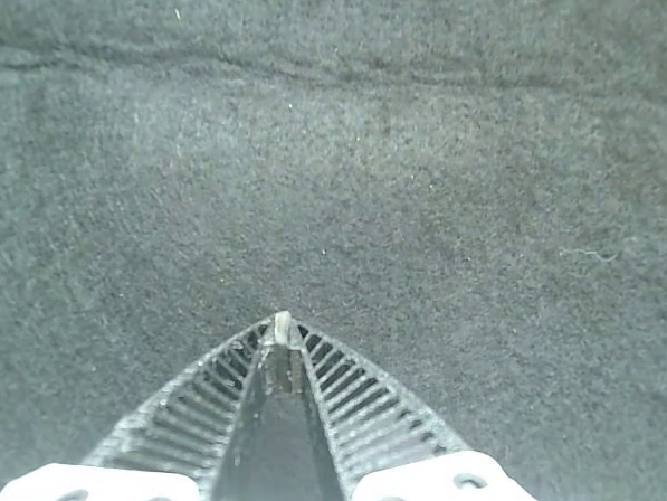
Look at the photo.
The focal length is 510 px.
How far from the camera would you say the surface at (265, 130) is? Give it in metres. Use a full sentence.
Answer:
The photo places the surface at (265, 130) at a depth of 0.169 m.
Need depth of the surface at (260, 235) from the camera. Give it in metres. Use a full sentence.
Answer:
The surface at (260, 235) has a depth from the camera of 0.164 m.
Could you estimate how far the surface at (102, 110) is from the camera? Give it in metres. Use a full sentence.
Answer:
Measured from the camera, the surface at (102, 110) is 0.164 m away.
Give the depth of the surface at (69, 416) relative to the camera. Give it in metres. Use a full sentence.
Answer:
From the viewpoint of this photo, the surface at (69, 416) is 0.147 m away.
